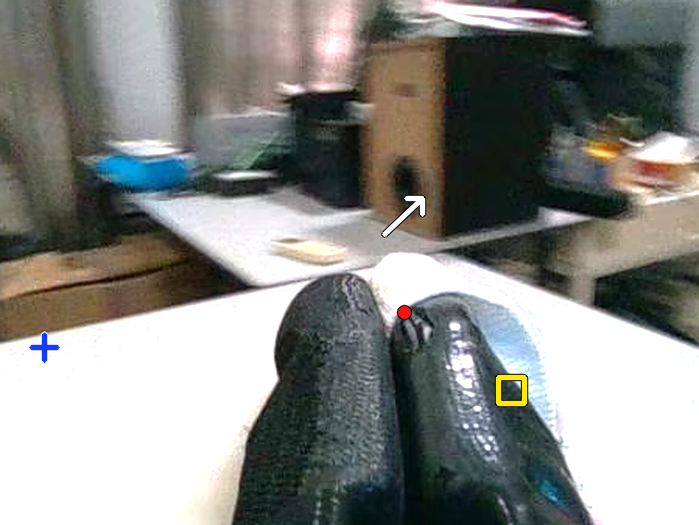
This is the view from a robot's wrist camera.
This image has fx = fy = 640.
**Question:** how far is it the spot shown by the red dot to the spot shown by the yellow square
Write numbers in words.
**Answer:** Nineteen millimetres

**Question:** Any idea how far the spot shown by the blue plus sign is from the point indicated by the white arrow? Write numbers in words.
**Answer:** Six hundred twenty-seven millimetres

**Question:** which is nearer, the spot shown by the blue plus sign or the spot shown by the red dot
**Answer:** The spot shown by the red dot

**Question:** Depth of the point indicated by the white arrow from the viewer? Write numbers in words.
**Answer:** One thousand eighty-seven millimetres

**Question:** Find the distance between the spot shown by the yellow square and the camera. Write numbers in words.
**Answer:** Seventy-two millimetres

